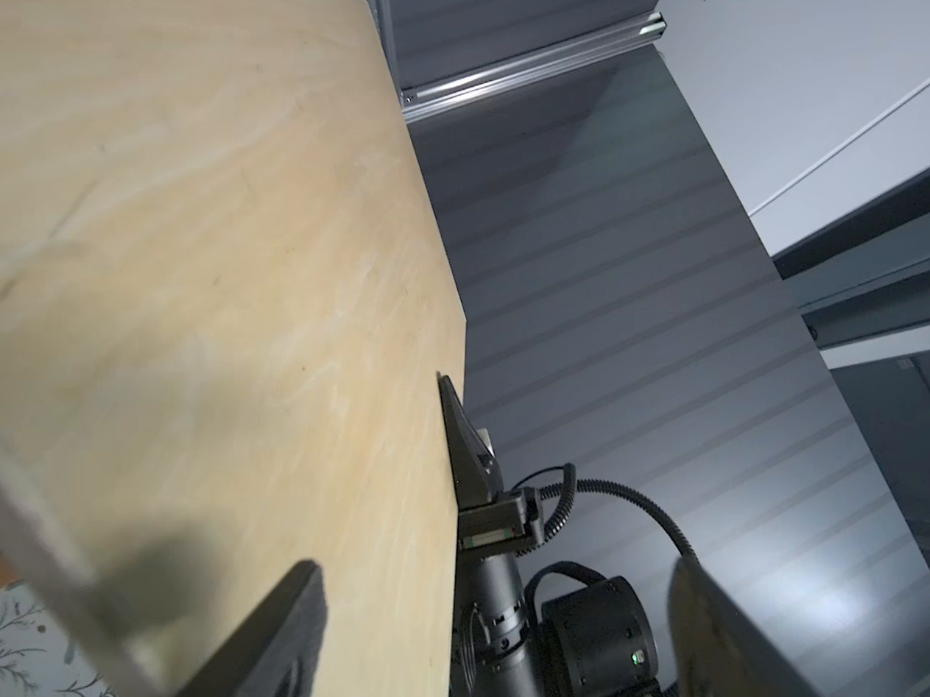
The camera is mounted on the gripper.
the move, not forward, that aims the claw at the board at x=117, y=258? Round it.
Answer:
left: 6 centimeters; up: 6 centimeters
